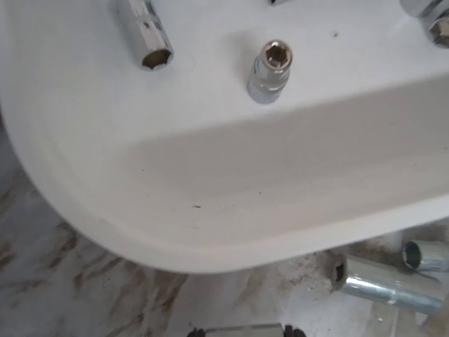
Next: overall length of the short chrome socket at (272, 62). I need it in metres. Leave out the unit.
0.027
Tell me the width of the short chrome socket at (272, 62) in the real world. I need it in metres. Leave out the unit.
0.015
